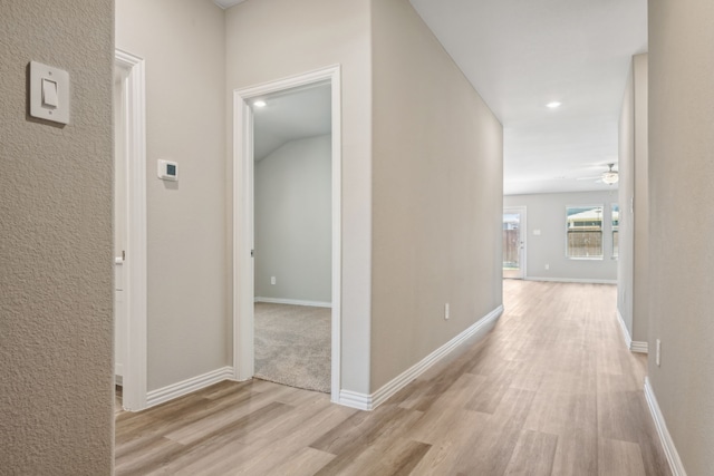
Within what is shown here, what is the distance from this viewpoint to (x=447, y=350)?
3592 millimetres

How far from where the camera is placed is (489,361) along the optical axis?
10.9ft

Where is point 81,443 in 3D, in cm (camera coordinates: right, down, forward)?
(-58, 43, 87)

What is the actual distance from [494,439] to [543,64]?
3.29 meters

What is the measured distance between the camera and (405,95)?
2832 millimetres

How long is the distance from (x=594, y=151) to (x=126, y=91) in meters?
7.12

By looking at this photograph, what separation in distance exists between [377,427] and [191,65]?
248 centimetres

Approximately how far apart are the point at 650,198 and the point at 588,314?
148 inches

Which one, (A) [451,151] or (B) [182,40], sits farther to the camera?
(A) [451,151]

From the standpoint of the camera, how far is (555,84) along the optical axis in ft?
13.9

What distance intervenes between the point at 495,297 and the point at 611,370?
237 centimetres

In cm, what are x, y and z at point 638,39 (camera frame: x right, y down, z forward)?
(227, -160, 331)

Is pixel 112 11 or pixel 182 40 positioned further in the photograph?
pixel 182 40

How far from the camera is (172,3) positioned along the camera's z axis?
254 cm

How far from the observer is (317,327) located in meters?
4.73

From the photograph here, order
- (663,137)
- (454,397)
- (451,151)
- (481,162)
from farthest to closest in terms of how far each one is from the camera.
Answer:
(481,162) > (451,151) > (454,397) > (663,137)

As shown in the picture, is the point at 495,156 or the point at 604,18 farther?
the point at 495,156

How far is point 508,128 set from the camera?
588 centimetres

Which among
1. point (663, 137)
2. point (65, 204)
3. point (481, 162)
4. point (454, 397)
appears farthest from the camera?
point (481, 162)

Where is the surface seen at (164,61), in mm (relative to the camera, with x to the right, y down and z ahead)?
(-1168, -1070, 2494)

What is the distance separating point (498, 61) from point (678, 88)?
2302mm

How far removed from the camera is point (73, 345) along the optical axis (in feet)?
2.79

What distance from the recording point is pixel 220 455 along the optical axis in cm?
186
